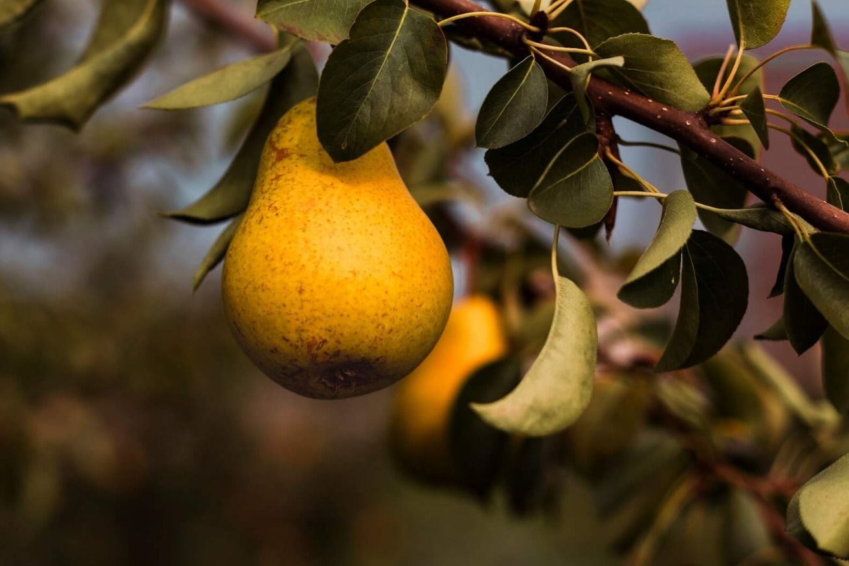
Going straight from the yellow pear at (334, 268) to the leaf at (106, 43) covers 170 millimeters.
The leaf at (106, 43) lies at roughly 549 millimeters from the camera.
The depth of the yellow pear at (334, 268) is 423 millimeters.
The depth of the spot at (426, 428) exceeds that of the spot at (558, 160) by 279 millimeters.
